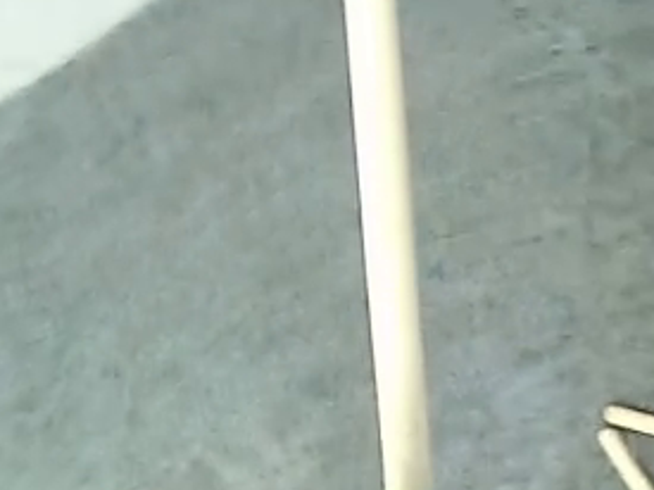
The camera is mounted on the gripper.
Order the surface at column 186, row 134 and the surface at column 545, row 124 by distance to the camera: which is closest? Return JSON. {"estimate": "surface at column 545, row 124"}
What is the distance between the camera and the surface at column 531, row 331 in centimeters? Return JSON. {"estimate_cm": 33.4}
Say whether the surface at column 279, row 193 is located less than 20 centimeters from the camera that shot this. Return JSON. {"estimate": false}
At what distance from the camera does the surface at column 267, row 360 appear in centimeters? Return JSON. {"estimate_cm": 37.1}
distance camera the surface at column 519, row 310
Measure in centimeters. Return JSON. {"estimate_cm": 33.8}
